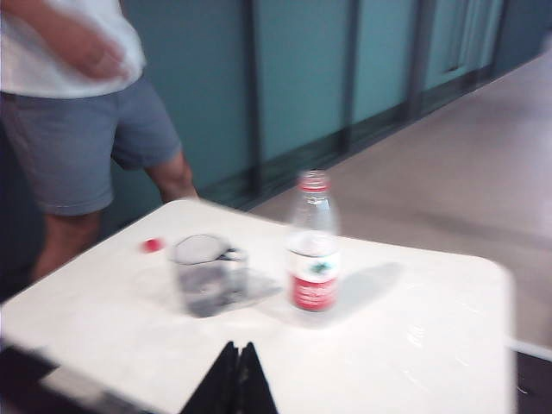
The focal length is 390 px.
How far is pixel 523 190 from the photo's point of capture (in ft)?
7.852

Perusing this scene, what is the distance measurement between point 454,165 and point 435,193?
49.5 centimetres

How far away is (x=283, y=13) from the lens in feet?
6.690

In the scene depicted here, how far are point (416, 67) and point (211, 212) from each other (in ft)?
9.776

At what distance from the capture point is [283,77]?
218.9cm

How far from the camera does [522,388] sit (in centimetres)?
65.8

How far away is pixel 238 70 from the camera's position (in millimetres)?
1926

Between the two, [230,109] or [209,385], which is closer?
[209,385]

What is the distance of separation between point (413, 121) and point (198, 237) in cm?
340.8

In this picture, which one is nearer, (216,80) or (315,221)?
(315,221)

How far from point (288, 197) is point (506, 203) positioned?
4.130ft

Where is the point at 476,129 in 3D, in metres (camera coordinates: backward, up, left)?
(-3.386, 0.653, -1.679)

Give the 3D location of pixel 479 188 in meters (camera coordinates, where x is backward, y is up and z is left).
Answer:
(-2.443, 0.107, -1.233)

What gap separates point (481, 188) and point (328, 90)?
1.137m

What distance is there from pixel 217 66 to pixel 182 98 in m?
0.238

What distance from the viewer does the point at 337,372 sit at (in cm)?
49.2

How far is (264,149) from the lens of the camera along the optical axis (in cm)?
226.9

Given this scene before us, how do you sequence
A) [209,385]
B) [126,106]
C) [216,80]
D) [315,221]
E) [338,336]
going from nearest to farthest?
1. [209,385]
2. [315,221]
3. [338,336]
4. [126,106]
5. [216,80]

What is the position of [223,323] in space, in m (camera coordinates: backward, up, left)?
(-0.574, -0.171, 0.083)

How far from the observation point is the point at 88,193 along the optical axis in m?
0.878

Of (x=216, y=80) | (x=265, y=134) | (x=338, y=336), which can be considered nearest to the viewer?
(x=338, y=336)

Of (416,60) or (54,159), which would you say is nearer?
(54,159)

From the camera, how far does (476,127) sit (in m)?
3.456
